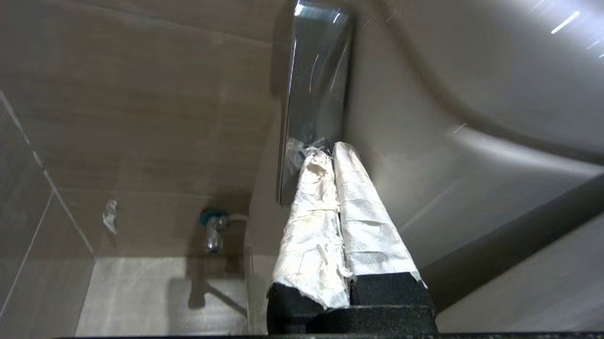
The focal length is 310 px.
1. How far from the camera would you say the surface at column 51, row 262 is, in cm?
about 51.6cm
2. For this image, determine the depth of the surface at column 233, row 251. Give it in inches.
about 29.8in
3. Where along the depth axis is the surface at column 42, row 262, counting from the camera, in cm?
about 49.2cm
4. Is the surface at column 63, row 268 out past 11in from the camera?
yes
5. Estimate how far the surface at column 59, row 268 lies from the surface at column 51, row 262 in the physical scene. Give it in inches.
about 1.3in
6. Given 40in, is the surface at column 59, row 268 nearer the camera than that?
yes
